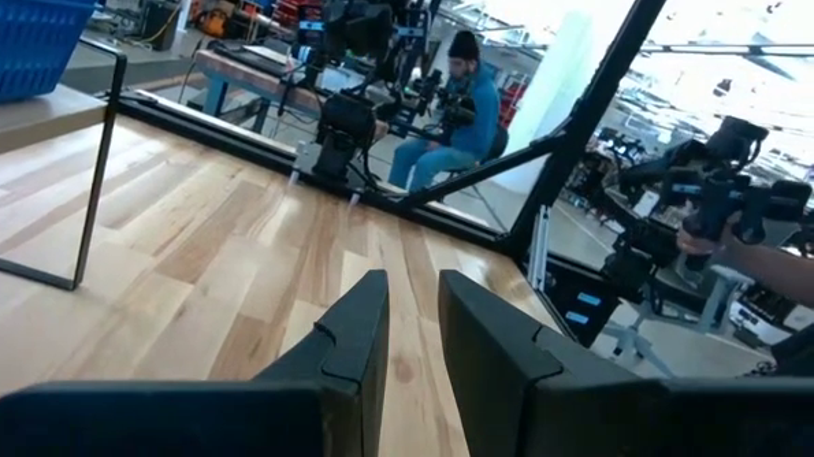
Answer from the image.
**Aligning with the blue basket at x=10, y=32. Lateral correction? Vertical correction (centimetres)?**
left 17.7cm; up 6.5cm

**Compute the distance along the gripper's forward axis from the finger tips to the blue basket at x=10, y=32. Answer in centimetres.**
approx. 11.6cm

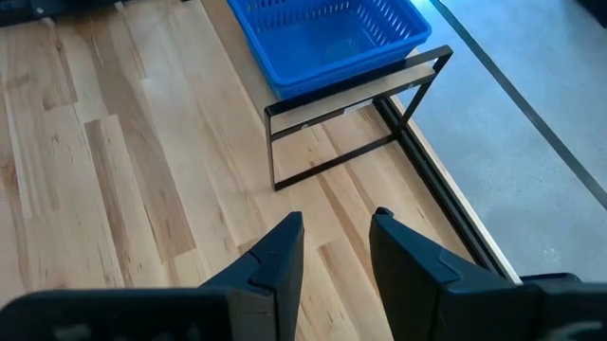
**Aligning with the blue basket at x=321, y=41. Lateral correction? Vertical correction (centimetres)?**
left 0.1cm; up 7.1cm

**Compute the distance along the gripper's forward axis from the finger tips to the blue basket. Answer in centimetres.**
approx. 26.0cm

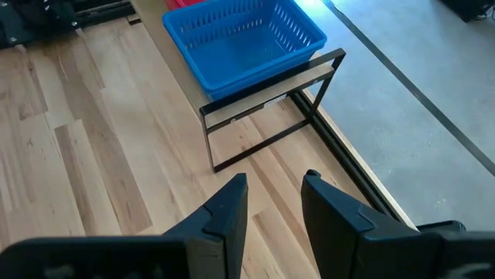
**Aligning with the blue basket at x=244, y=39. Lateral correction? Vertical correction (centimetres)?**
left 2.4cm; up 6.5cm

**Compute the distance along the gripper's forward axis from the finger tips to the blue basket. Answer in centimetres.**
approx. 27.6cm

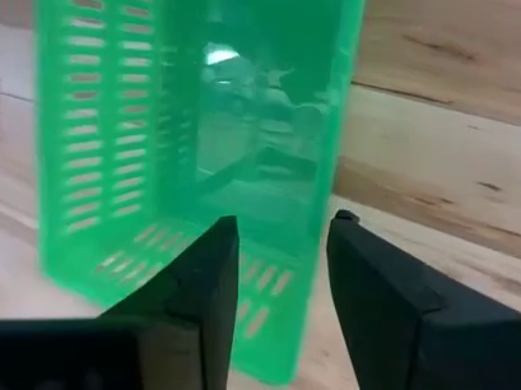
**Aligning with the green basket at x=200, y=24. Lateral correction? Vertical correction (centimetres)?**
left 3.2cm; up 4.8cm

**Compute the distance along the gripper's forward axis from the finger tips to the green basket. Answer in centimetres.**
approx. 9.4cm

